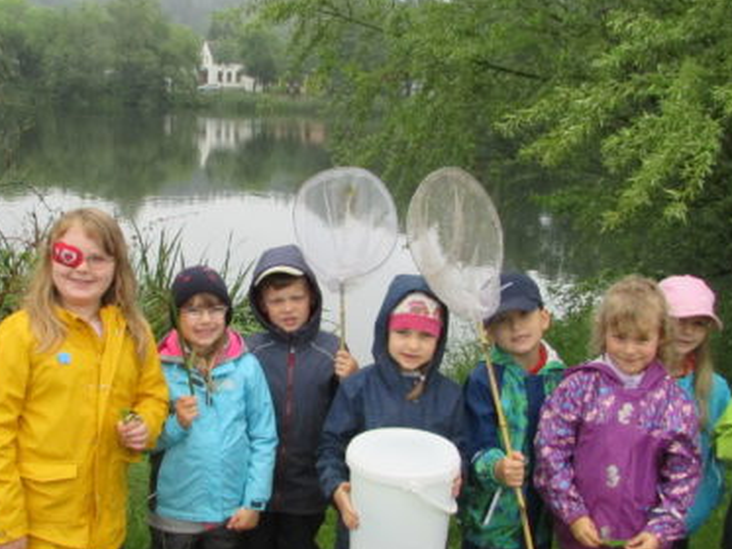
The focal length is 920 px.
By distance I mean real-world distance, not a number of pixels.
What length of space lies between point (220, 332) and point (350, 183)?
0.74 metres

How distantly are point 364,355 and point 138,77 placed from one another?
137ft

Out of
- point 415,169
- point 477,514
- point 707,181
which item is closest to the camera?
point 477,514

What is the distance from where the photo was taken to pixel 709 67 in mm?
4785

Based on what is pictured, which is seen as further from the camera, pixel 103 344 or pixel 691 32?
pixel 691 32

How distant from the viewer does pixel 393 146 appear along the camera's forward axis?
7.54m

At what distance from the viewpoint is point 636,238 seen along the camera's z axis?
736 cm

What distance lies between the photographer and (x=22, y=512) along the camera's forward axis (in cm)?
266

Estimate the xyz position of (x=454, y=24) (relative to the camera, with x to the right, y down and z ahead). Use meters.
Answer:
(0.60, -1.72, 6.43)

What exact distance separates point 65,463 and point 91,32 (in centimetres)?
5250

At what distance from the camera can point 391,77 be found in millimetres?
7020

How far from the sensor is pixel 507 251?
1249cm

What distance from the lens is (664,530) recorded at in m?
2.89

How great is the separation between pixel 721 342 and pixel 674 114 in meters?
2.90

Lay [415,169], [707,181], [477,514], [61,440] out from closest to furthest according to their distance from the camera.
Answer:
[61,440], [477,514], [707,181], [415,169]

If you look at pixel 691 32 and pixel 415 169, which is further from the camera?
pixel 415 169

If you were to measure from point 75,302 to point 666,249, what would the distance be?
541cm

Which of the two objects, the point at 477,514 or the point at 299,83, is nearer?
the point at 477,514

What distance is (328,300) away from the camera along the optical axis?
33.6ft

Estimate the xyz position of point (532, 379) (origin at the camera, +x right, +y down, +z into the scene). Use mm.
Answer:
(586, 372, 3299)

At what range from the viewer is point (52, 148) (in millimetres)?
23692

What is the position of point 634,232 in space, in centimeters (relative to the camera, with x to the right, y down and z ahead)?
(207, -32, 731)

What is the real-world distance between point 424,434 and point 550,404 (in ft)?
1.52
